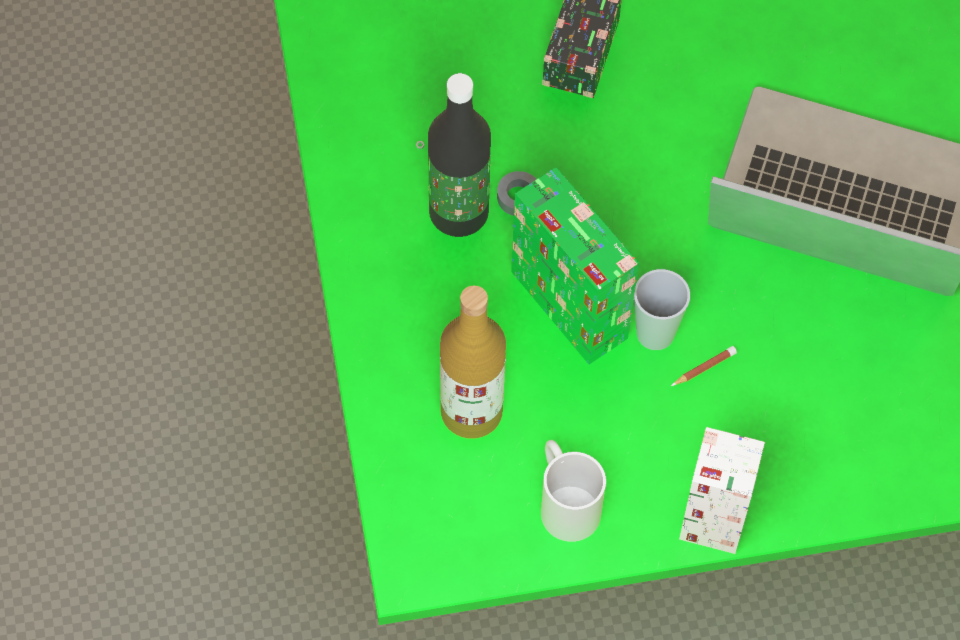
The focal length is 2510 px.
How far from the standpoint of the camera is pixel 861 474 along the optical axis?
9.913 ft

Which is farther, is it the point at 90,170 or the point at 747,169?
the point at 90,170

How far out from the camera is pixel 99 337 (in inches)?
160.96

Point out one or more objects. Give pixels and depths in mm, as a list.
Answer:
- laptop (846, 182): 3188 mm
- box (573, 265): 2926 mm

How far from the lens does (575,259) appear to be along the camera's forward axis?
2.919 metres

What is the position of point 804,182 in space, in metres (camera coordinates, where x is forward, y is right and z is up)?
(3.186, 0.412, 0.175)

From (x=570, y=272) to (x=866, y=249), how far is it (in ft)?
1.230

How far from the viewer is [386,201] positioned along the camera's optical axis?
3.182 metres

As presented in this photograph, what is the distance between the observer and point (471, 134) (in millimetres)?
2972

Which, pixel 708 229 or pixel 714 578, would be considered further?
pixel 714 578

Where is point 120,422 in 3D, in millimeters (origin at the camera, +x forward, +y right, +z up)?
(4021, -576, -164)

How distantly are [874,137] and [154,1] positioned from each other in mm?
1616

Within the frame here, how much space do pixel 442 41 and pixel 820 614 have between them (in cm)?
117.0

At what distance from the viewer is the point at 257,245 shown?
13.674ft

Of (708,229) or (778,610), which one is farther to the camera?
(778,610)

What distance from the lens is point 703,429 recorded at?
9.992ft

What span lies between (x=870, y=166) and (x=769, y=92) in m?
0.165

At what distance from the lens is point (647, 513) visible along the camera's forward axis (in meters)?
2.996
